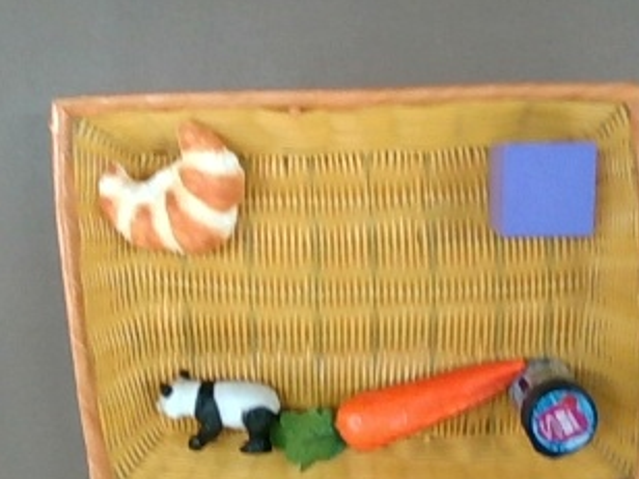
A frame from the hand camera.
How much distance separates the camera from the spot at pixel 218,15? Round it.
Approximately 60 cm

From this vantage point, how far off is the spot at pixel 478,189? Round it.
Approximately 58 cm

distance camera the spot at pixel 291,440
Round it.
Approximately 57 cm

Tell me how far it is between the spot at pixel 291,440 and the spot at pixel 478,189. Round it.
Approximately 23 cm

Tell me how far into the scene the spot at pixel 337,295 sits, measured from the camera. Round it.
Approximately 60 cm

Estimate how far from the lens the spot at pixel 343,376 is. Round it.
Approximately 60 cm

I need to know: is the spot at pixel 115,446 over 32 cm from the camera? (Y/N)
Y

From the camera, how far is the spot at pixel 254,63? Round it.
Approximately 60 cm

